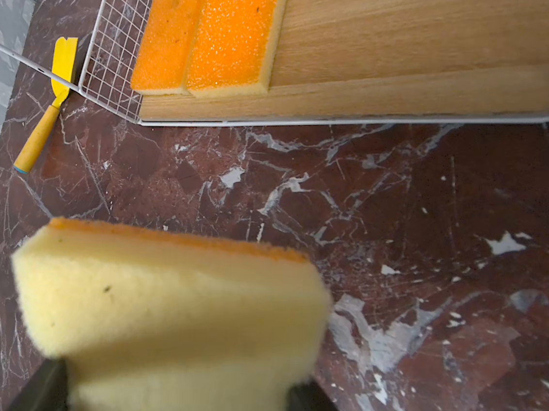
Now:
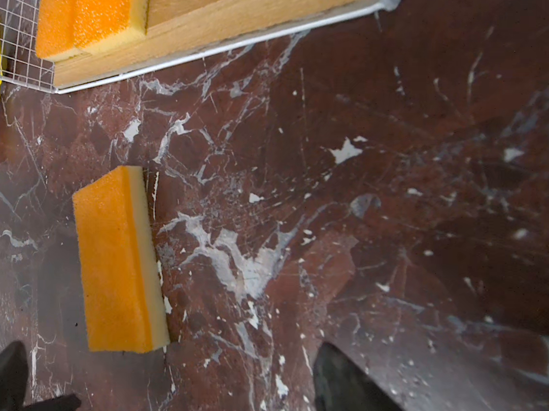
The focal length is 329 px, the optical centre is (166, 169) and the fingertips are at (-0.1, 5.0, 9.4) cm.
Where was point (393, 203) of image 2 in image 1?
out of view
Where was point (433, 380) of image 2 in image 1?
out of view
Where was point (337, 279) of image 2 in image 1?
[492, 369]
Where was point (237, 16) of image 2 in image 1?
[387, 97]
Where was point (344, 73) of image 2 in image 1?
[504, 171]
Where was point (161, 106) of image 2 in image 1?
[272, 160]
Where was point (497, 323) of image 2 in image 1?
out of view
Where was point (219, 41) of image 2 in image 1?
[362, 115]
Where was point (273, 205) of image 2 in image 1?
[412, 282]
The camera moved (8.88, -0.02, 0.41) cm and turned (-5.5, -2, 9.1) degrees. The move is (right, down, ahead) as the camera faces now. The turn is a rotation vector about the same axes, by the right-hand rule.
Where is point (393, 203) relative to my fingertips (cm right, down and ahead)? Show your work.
Same point in image 1: out of view, so can't triangulate
Estimated depth ≈ 13.4 cm
Right of the camera = (x − centre x) × depth ÷ focal length = (393 − 166) × 13.4 ÷ 329 = 9.2 cm
Down from the camera = (y − centre y) × depth ÷ focal length = (203 − 169) × 13.4 ÷ 329 = 1.4 cm
Offset = (right, down, depth) − fingertips = (9.2, 1.4, 13.4) − (-0.1, 5.0, 9.4) = (9.3, -3.6, 4.0) cm
Would the fingertips close on that exact spot? no
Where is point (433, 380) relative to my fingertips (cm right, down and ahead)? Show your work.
Same point in image 1: out of view, so can't triangulate
Estimated depth ≈ 12.1 cm
Right of the camera ≈ 9.9 cm
Down from the camera ≈ 7.3 cm
Offset = (right, down, depth) − fingertips = (9.9, 7.3, 12.1) − (-0.1, 5.0, 9.4) = (10.0, 2.3, 2.7) cm
Would the fingertips close on that exact spot? no
